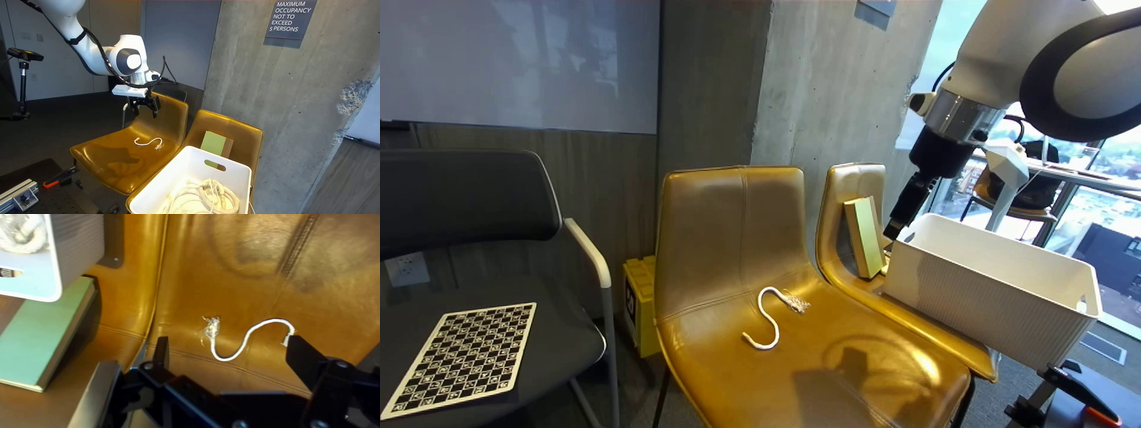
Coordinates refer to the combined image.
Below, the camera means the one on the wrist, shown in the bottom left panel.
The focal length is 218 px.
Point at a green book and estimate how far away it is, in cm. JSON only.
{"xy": [44, 333], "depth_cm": 37.7}
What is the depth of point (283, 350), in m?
0.453
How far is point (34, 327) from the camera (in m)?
0.380
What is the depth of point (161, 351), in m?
0.131
